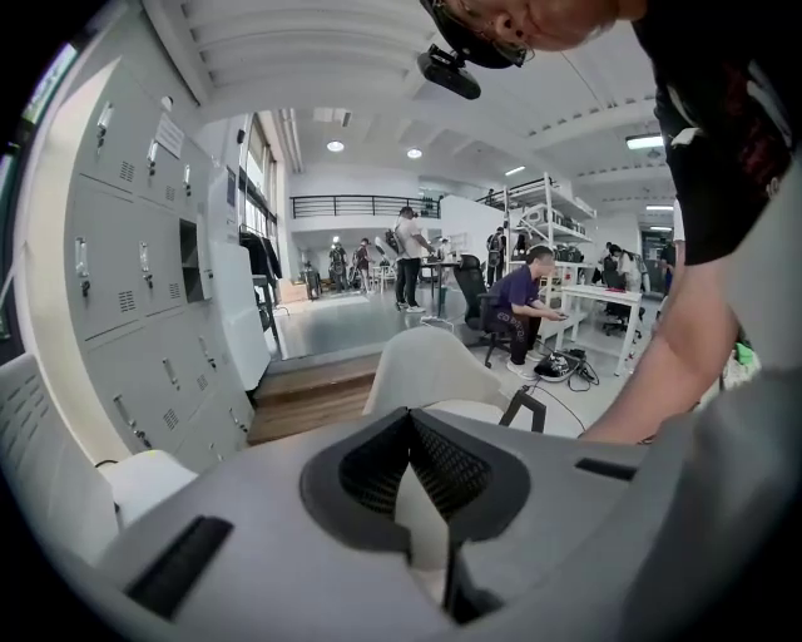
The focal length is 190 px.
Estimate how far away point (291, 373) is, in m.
1.437
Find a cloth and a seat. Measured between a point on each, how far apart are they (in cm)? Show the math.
Cloth: at (516, 289), depth: about 149.5 cm
Seat: at (469, 275), depth: about 191.9 cm
Offset across the image: about 35.3 cm
Depth offset = 191.9 - 149.5 = 42.4 cm
Total distance = sqrt(offset across the image^2 + depth offset^2) = sqrt(35.3^2 + 42.4^2) = 55.2 cm
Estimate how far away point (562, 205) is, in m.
1.807
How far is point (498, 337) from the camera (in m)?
1.939
